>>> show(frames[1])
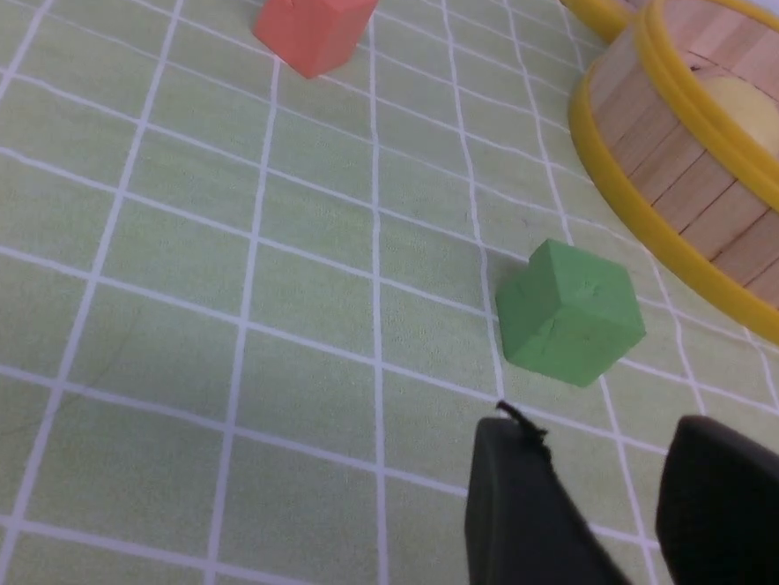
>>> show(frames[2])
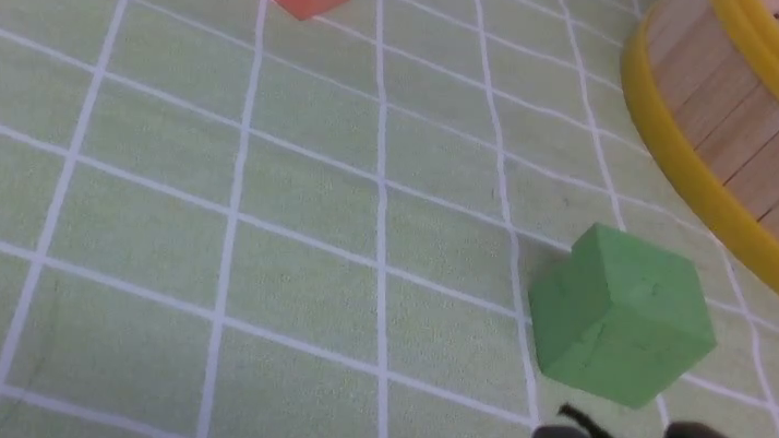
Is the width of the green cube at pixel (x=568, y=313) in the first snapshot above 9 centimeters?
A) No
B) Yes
A
